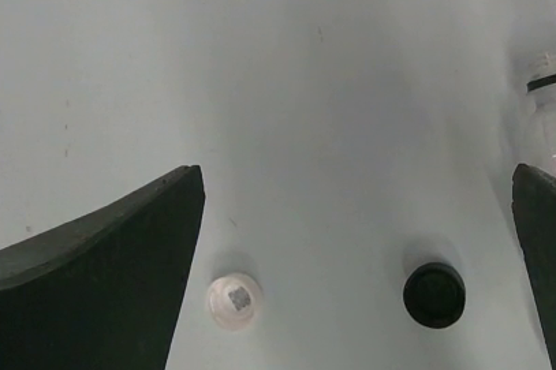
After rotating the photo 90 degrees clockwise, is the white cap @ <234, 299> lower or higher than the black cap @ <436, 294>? higher
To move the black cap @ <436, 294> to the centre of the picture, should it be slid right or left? left
